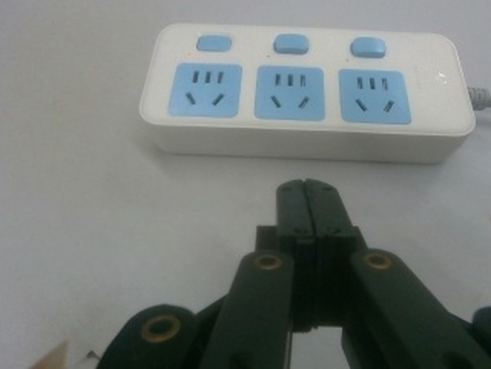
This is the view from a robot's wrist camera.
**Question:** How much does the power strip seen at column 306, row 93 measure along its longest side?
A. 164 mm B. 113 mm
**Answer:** A

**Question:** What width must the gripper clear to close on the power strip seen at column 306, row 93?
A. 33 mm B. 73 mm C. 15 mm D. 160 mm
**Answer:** B

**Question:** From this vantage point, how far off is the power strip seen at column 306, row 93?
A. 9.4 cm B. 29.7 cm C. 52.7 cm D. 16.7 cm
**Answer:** D

